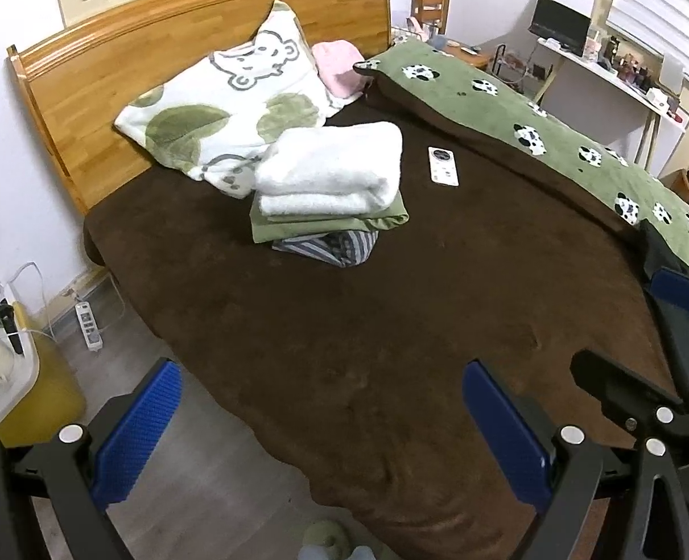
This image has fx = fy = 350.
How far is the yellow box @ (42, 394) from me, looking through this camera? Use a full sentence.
The distance from the camera to the yellow box @ (42, 394) is 0.596 m.
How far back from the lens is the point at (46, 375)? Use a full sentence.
The photo places the point at (46, 375) at a depth of 0.612 m.
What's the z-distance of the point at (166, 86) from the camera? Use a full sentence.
The scene depth at the point at (166, 86) is 0.685 m.
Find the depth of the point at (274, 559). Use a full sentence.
The distance between the lens and the point at (274, 559) is 0.671 m.
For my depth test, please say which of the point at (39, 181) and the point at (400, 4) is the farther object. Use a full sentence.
In this photo, of the point at (39, 181) and the point at (400, 4), the more distant one is the point at (400, 4).
